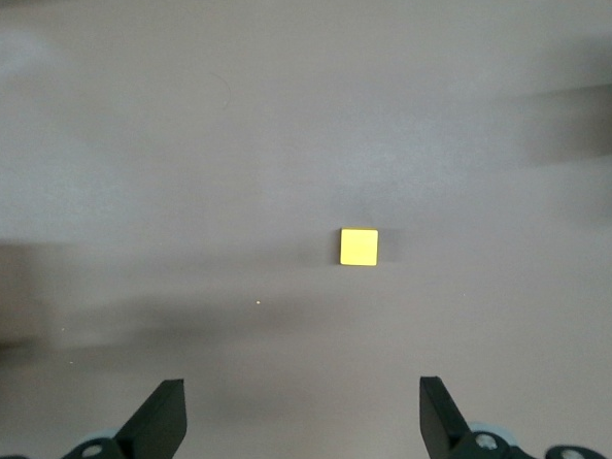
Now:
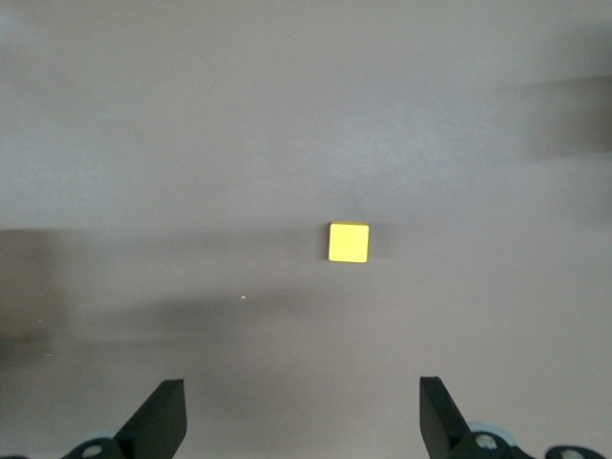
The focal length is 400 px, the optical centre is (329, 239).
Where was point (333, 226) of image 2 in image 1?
[344, 231]
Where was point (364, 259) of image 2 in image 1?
[374, 263]
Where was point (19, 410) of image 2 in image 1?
[42, 415]
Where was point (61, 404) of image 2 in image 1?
[82, 410]
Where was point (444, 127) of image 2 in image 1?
[446, 136]
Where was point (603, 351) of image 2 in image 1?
[606, 348]
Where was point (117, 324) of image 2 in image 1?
[137, 330]
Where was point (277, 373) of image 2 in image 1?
[292, 376]
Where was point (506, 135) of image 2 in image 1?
[505, 143]
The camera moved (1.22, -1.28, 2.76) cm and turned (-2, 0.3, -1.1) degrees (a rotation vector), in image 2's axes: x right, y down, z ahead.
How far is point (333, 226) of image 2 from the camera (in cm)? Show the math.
Match in image 1: (344, 231)
Lens distortion: small
Without the rotation = (344, 231) rotated by (2, -0.3, 1.1) degrees = (342, 217)
Shift in x = 342 − 333 = 9 px, too small to triangulate
Estimated depth ≈ 52.2 cm
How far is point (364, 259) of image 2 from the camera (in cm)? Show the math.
Match in image 1: (374, 263)
Lens distortion: small
Without the rotation = (374, 263) rotated by (2, -0.3, 1.1) degrees = (371, 250)
Shift in y = 250 − 259 = -9 px, too small to triangulate
Estimated depth ≈ 52.2 cm
